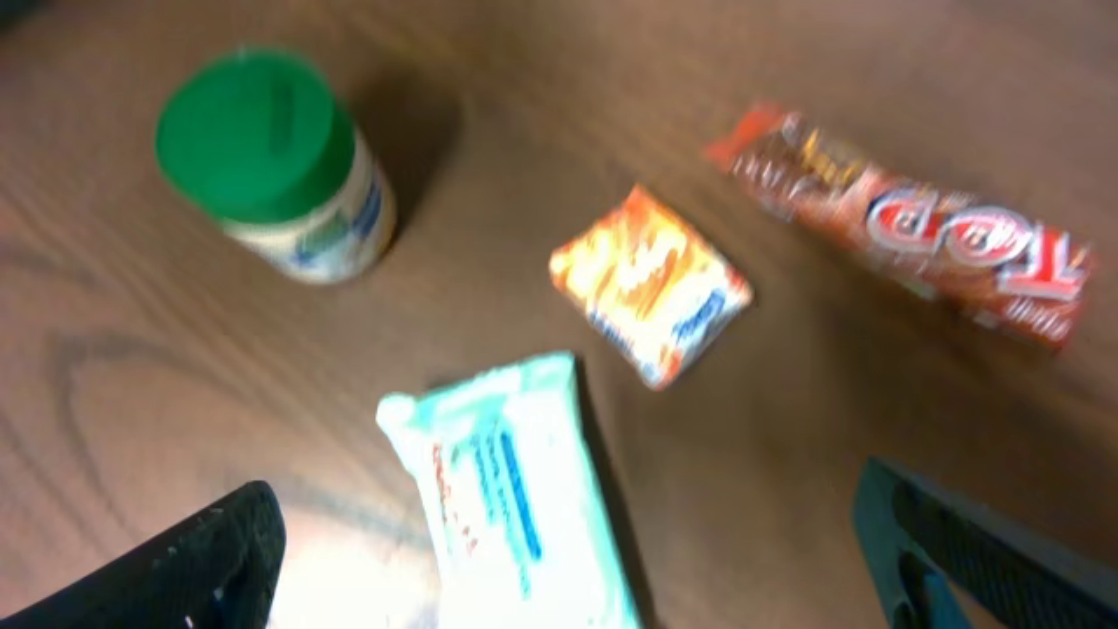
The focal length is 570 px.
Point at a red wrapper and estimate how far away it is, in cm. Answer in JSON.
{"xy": [975, 255], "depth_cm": 23.9}
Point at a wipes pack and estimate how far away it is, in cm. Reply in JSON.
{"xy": [486, 435], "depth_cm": 22.0}
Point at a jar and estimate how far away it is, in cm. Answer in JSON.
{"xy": [262, 151], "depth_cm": 19.7}
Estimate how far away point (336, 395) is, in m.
0.253
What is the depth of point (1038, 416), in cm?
23.8
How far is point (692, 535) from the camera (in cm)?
23.0
